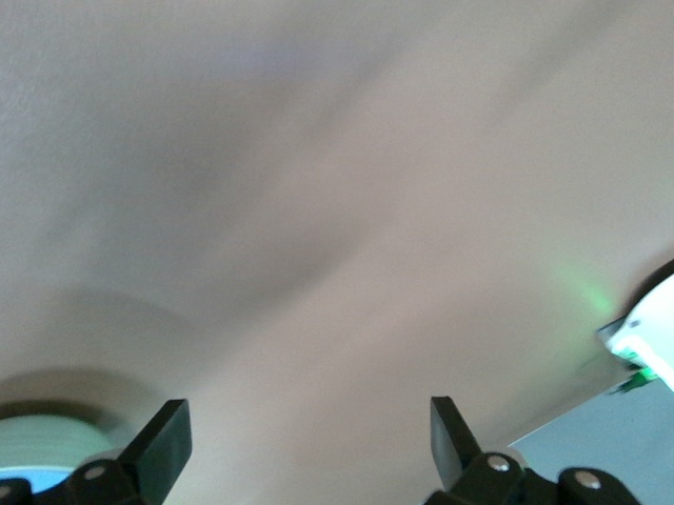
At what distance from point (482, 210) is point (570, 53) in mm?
106

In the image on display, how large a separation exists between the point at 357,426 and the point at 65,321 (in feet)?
1.034

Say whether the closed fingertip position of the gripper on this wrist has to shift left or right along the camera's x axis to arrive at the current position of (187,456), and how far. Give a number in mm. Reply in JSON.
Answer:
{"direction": "left", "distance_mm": 45}

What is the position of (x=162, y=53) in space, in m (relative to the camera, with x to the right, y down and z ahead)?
(-0.078, -0.088, 0.177)

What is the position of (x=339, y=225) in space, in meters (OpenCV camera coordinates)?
(0.000, -0.018, 0.264)

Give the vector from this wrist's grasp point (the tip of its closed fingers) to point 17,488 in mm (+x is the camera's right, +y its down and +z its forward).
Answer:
(-66, -4, -67)

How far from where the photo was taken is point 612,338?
0.445 meters

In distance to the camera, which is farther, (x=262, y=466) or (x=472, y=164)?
(x=262, y=466)

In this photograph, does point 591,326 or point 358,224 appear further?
point 591,326

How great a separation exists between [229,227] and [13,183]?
10.6 cm

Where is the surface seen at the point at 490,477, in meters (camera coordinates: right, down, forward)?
(0.037, 0.054, 0.098)

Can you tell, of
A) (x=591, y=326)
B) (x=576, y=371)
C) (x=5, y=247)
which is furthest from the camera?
(x=576, y=371)

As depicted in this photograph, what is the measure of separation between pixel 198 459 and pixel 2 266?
0.278m

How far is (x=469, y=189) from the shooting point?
27.1cm

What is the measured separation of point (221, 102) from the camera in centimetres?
19.7

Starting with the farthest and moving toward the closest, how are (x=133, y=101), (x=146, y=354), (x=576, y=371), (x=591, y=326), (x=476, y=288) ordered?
(x=576, y=371), (x=591, y=326), (x=476, y=288), (x=146, y=354), (x=133, y=101)

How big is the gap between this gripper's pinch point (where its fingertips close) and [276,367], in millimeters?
192

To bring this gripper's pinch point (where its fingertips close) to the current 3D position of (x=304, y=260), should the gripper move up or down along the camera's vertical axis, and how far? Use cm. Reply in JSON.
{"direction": "up", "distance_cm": 5.6}

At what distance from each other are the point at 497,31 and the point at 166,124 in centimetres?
17.3

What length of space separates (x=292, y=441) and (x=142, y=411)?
0.166m

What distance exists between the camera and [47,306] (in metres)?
0.249

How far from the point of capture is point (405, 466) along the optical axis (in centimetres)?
57.8

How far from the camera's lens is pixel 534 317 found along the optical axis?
0.396 m

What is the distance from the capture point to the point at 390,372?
39.8 centimetres

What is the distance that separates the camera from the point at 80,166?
0.656ft

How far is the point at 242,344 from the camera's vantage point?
0.316 m

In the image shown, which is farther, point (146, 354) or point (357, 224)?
point (146, 354)
